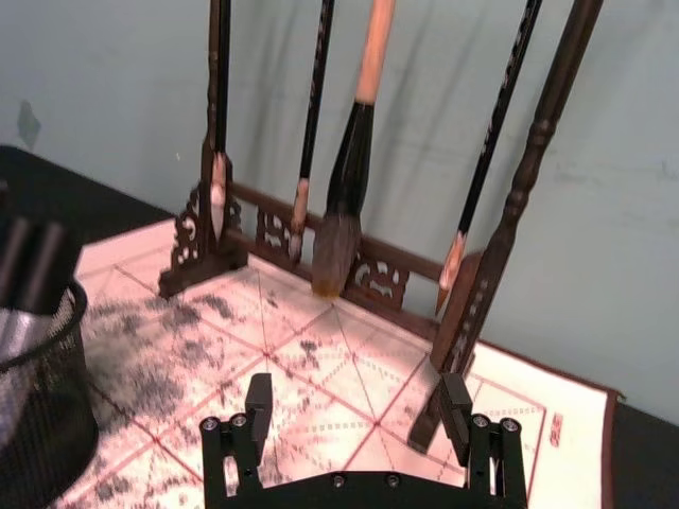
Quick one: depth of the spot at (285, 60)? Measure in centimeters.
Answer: 43.4 cm.
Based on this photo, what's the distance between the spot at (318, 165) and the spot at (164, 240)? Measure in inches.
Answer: Looks like 8.0 in.
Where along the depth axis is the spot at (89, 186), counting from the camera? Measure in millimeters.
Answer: Maybe 581 mm.
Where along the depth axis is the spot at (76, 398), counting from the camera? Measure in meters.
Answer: Roughly 0.209 m.
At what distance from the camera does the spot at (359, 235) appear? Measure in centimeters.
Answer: 28.8 cm or so.
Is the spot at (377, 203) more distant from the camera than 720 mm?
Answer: Nope.
